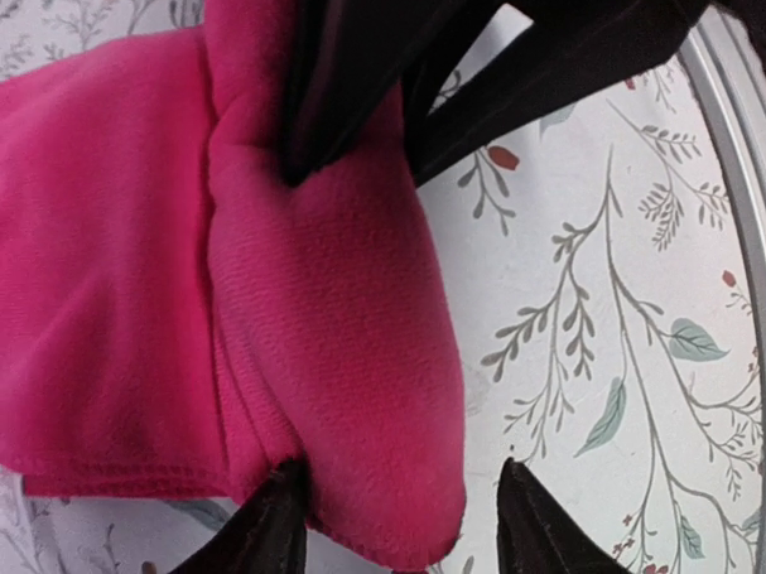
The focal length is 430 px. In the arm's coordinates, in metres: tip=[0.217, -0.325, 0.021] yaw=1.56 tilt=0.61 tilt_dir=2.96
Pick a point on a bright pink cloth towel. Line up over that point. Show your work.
Bright pink cloth towel: at (211, 322)
Where the gripper would land: (401, 482)
Offset right in the image ≈ -0.046 m
Offset up in the image ≈ 0.038 m
Image right, in the arm's axes = (cos(yaw), sin(yaw)) = (cos(1.56), sin(1.56)) = (0.011, 1.000)
Image up, in the arm's axes = (-sin(yaw), cos(yaw)) = (-1.000, 0.011)
Move = offset right × image right + offset up × image up = -0.046 × (0.011, 1.000) + 0.038 × (-1.000, 0.011) = (-0.039, -0.046) m
Goal = tip + move = (0.217, -0.325) + (-0.039, -0.046) = (0.178, -0.371) m
Distance to move = √((-0.039)² + (-0.046)²) = 0.060 m
Lined up before the move (within 0.02 m)? 0.060 ≥ 0.02, so no
